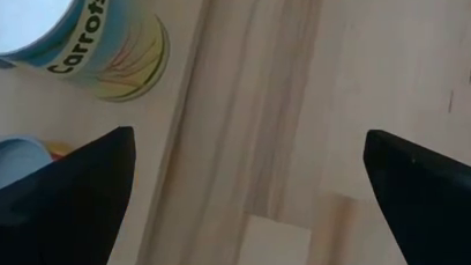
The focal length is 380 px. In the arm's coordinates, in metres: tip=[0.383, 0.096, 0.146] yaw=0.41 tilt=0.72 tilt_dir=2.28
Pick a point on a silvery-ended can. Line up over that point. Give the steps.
Silvery-ended can: pixel (45, 13)
Going straight down, the gripper lands at: (298, 186)
Gap right in the picture ≈ -0.087 m
Gap up in the picture ≈ 0.061 m
Picture right, in the arm's axes = (cos(yaw), sin(yaw)) = (cos(0.41), sin(0.41)) = (0.917, 0.399)
Picture up, in the arm's axes = (-sin(yaw), cos(yaw)) = (-0.399, 0.917)
Move = gap right * picture right + gap up * picture up = -0.087 * (0.917, 0.399) + 0.061 * (-0.399, 0.917) = (-0.104, 0.021) m
Target = tip + move = (0.383, 0.096) + (-0.104, 0.021) = (0.279, 0.117) m
Length of the move = sqrt((-0.104)^2 + 0.021^2) = 0.106 m
Lined up before moving (within 0.02 m)? 0.106 >= 0.02, so no
